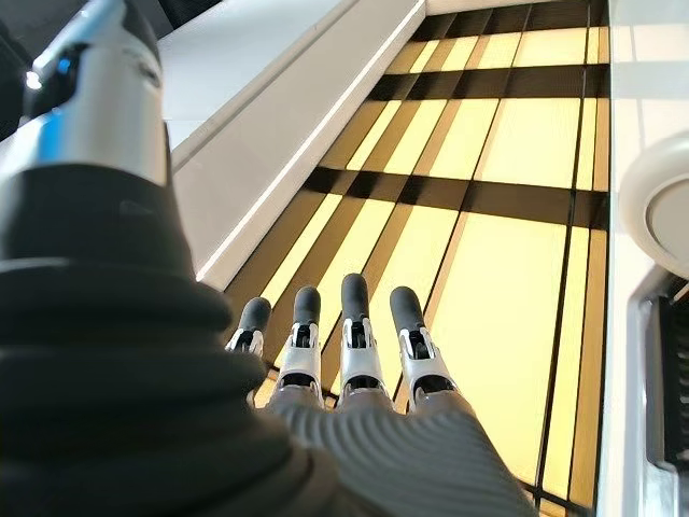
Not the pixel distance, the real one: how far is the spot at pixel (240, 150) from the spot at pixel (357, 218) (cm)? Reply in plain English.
distance from the spot at pixel (240, 150) to the spot at pixel (357, 218) is roughly 36.6cm
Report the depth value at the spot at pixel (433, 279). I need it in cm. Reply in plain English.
In this image, the depth of the spot at pixel (433, 279) is roughly 76.2cm.
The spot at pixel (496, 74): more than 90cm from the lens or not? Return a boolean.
True
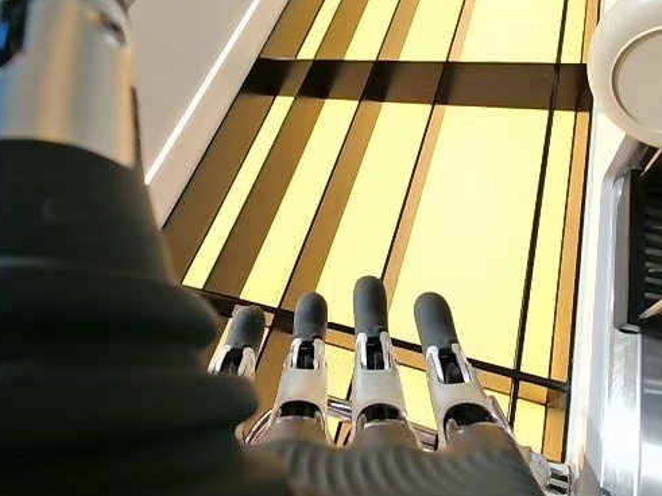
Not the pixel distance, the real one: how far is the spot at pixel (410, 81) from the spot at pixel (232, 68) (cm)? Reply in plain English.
distance from the spot at pixel (410, 81) to the spot at pixel (232, 68) is roughly 41.3cm
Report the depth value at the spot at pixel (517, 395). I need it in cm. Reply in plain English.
In this image, the depth of the spot at pixel (517, 395) is roughly 59.5cm.
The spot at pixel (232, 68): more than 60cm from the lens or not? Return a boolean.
True
